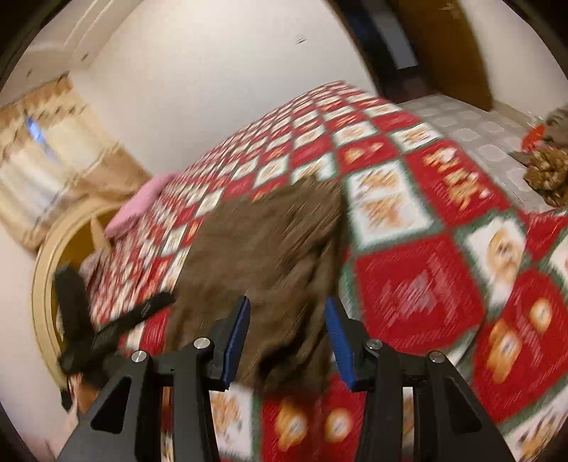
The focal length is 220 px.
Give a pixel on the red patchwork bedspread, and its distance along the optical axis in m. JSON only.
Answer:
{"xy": [419, 284], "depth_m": 0.144}

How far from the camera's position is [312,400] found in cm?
13.0

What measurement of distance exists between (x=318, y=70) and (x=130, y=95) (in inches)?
75.21

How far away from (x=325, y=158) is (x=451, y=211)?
24.4 cm

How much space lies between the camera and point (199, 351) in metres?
0.071

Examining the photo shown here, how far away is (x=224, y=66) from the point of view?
4.825 ft

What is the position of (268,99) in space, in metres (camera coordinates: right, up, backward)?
(-0.165, 1.369, -1.733)

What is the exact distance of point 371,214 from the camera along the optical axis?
0.717ft

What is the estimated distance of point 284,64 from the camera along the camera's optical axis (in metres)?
1.505

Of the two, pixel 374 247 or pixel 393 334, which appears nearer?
pixel 393 334

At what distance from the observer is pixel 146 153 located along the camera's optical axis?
1836 mm

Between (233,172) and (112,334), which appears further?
(233,172)

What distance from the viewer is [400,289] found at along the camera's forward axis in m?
0.152

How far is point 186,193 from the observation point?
0.811 m

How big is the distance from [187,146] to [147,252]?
1.729 metres

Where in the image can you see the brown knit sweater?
[270,256]

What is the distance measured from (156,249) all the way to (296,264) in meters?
0.543

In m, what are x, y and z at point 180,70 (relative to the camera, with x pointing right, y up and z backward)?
(-1.008, 1.663, -1.400)

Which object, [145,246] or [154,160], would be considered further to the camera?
[154,160]
